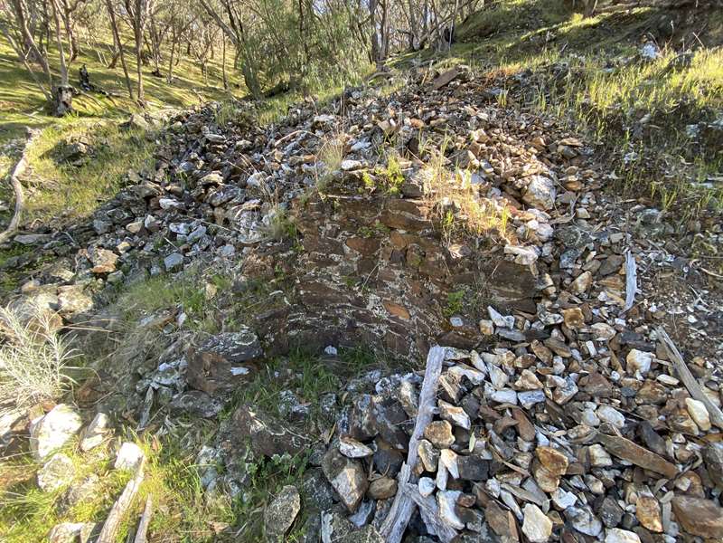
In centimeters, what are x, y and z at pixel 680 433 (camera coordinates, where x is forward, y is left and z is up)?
(170, -150, -76)

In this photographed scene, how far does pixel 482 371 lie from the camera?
7.09 feet

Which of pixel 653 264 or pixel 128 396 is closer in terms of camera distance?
pixel 653 264

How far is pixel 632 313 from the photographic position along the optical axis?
2.09 metres

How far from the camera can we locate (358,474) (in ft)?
6.94

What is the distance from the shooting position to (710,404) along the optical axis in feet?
5.56

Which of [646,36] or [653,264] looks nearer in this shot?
[653,264]

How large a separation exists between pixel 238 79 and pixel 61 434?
20.7 meters

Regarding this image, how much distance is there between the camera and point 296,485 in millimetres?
2301

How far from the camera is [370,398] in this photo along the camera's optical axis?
2408 mm

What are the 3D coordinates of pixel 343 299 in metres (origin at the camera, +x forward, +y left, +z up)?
(3.10, 0.15, -0.24)

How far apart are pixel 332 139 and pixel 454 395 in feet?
8.50

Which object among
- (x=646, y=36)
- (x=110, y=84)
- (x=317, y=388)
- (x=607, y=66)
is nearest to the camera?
(x=317, y=388)

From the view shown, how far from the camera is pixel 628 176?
263cm

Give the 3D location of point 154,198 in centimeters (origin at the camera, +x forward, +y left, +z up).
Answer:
(488, 281, 99)

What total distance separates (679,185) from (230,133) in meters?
5.35

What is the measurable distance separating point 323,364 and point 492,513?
1.71 metres

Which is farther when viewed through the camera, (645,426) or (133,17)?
(133,17)

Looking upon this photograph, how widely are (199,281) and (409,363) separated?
7.28ft

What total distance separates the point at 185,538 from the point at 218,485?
1.01 ft

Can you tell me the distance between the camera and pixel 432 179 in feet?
8.86

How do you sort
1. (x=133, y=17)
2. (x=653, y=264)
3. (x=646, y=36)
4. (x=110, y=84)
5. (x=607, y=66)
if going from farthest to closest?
(x=110, y=84) → (x=133, y=17) → (x=646, y=36) → (x=607, y=66) → (x=653, y=264)

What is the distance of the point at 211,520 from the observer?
224 centimetres
